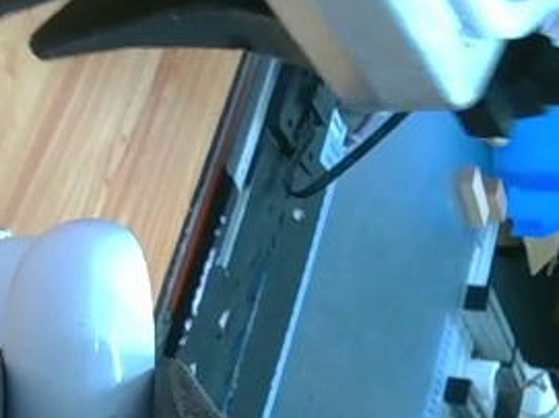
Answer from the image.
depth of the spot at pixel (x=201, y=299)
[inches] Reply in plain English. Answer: The spot at pixel (x=201, y=299) is at a depth of 20.9 in.
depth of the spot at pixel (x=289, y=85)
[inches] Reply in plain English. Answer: The spot at pixel (x=289, y=85) is at a depth of 24.0 in.
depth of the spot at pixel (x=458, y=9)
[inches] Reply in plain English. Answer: The spot at pixel (x=458, y=9) is at a depth of 6.1 in.
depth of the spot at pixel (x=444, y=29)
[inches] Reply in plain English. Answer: The spot at pixel (x=444, y=29) is at a depth of 6.1 in.
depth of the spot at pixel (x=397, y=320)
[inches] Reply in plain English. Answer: The spot at pixel (x=397, y=320) is at a depth of 33.0 in.
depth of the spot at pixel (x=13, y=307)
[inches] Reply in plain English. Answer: The spot at pixel (x=13, y=307) is at a depth of 5.1 in.
